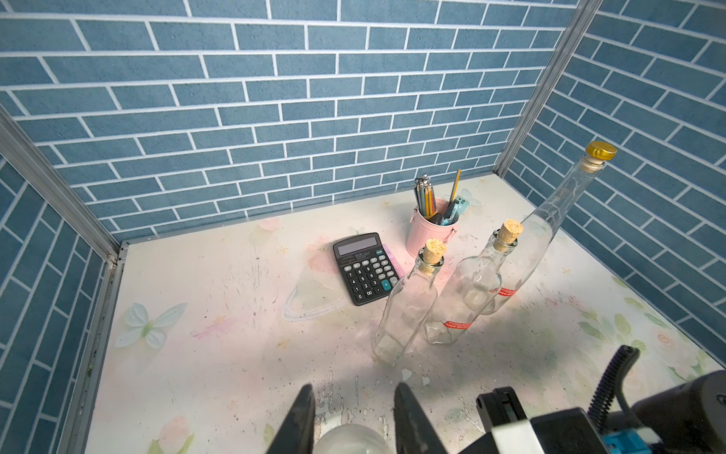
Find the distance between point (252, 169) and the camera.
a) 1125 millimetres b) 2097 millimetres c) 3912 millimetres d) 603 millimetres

d

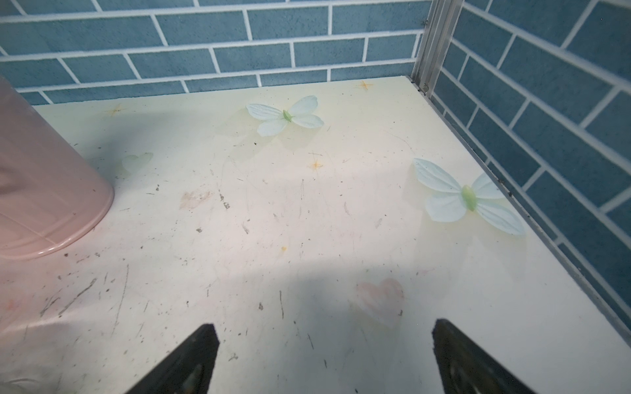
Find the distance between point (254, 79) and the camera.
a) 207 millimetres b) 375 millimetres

b

